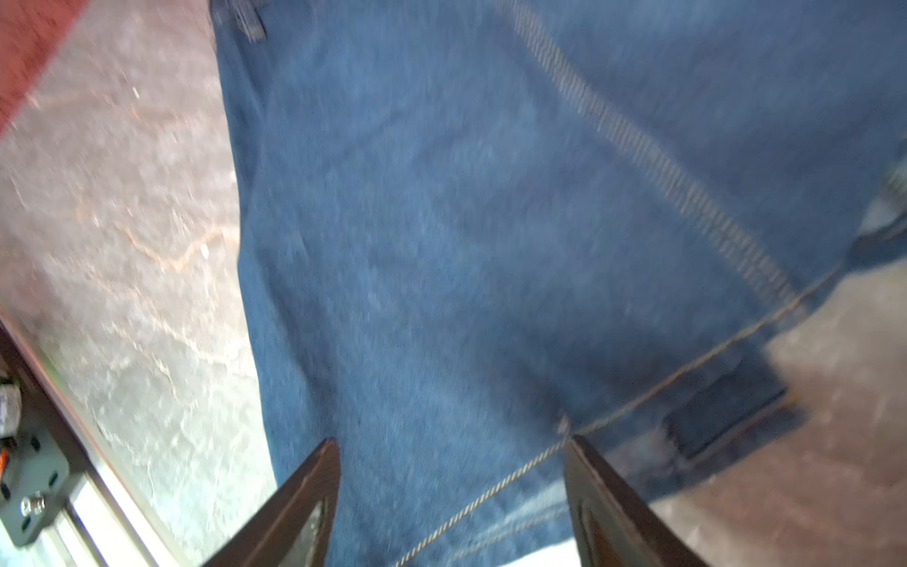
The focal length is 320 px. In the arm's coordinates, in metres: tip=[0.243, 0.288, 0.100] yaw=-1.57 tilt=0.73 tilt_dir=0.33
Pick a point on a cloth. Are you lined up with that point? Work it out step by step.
Cloth: at (552, 197)
Where the gripper would land if lowered vertically: (485, 411)
Offset right in the picture ≈ 0.041 m
Offset up in the picture ≈ 0.104 m
Picture right, in the arm's axes = (cos(yaw), sin(yaw)) = (cos(-1.57), sin(-1.57)) = (0.001, -1.000)
Picture up, in the arm's axes = (-sin(yaw), cos(yaw)) = (1.000, 0.001)
Move = offset right × picture right + offset up × picture up = 0.041 × (0.001, -1.000) + 0.104 × (1.000, 0.001) = (0.104, -0.041) m
Target = tip + move = (0.243, 0.288) + (0.104, -0.041) = (0.347, 0.247) m
Length of the move = √(0.104² + (-0.041)²) = 0.112 m
Lined up (within 0.02 m)? 0.112 ≥ 0.02, so no
